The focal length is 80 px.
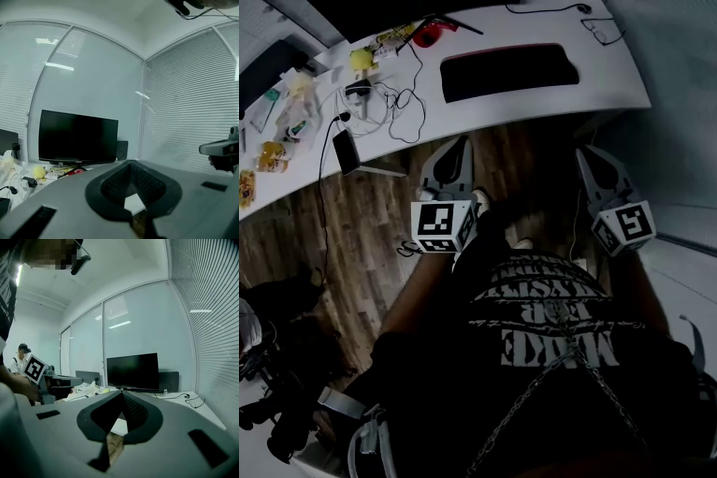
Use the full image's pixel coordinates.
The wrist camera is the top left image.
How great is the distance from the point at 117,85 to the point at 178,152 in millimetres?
1017

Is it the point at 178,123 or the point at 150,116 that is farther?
the point at 150,116

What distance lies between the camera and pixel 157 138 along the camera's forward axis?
85.6cm

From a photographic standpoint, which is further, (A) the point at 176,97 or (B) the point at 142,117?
(B) the point at 142,117

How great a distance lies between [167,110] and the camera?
2.641 feet

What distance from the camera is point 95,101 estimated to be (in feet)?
2.669

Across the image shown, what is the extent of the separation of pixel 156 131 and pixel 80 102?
0.901 metres

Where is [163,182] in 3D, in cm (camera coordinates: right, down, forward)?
(3.3, 5.0, 4.7)

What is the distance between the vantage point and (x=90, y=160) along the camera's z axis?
1.898ft

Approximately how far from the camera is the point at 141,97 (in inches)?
44.97

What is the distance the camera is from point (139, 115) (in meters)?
1.106

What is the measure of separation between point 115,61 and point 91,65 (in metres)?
0.355

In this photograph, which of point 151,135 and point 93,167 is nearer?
point 93,167

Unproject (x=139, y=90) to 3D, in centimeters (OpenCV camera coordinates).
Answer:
(28.6, -43.7, 112.8)

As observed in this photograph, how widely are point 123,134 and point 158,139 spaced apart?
0.425 meters

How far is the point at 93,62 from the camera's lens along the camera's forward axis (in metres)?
0.805

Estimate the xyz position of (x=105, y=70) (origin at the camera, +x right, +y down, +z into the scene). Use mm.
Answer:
(-179, -580, 875)

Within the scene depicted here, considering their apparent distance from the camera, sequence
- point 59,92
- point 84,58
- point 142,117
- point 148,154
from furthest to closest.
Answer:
point 142,117
point 148,154
point 84,58
point 59,92

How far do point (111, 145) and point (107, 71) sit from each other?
831 mm

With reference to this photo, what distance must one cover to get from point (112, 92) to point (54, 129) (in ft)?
2.278

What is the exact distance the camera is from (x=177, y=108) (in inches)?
27.61

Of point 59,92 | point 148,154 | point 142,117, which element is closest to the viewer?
point 59,92

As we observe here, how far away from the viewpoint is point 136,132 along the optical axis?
1.069m
